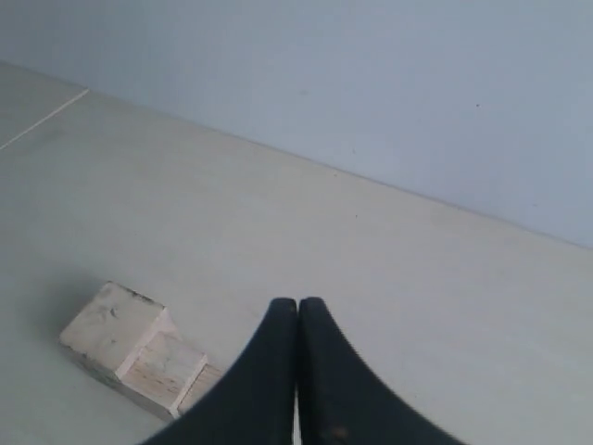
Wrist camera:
In this picture, how far from the camera is the point at (499, 19) (mm)? No need to be exact. Number only.
Answer: 412
what depth is the point at (144, 225) at
Answer in mm. No need to be exact. Number only.
Answer: 658
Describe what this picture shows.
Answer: A dark pointed gripper reaches in from the bottom edge, next to a few pale, wooden-looking blocks on a plain, light surface.
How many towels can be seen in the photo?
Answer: None.
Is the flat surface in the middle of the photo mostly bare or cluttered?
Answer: It is mostly bare.
How far is the point at (139, 353) from me, looking through this camera (mm)? No need to be exact. Number only.
Answer: 450
